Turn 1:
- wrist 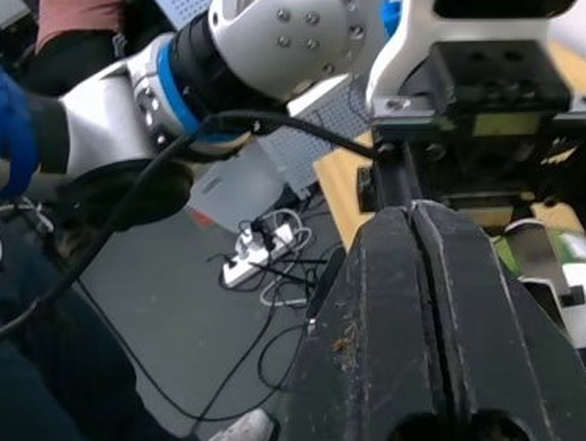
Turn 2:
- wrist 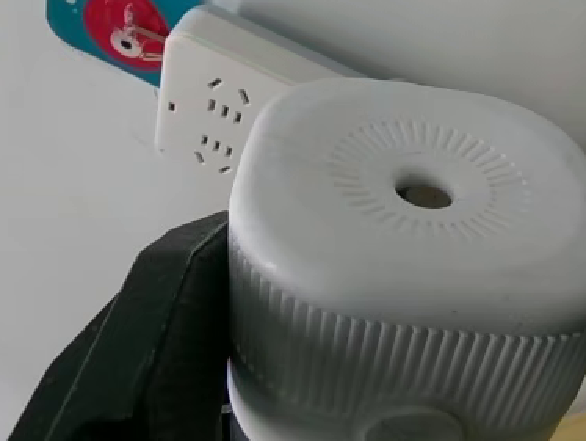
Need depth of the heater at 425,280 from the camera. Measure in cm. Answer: 7.3
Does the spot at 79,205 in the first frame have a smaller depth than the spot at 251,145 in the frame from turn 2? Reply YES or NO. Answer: NO
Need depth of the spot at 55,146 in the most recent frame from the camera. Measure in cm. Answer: 37.6
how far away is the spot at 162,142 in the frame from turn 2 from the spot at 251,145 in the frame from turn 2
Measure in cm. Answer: 20.6
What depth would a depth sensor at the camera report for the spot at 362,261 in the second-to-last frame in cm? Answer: 7.9
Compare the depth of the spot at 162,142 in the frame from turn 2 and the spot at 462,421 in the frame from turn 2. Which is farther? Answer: spot at 162,142 in the frame from turn 2
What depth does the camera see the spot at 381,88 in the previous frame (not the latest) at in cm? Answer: 19.6
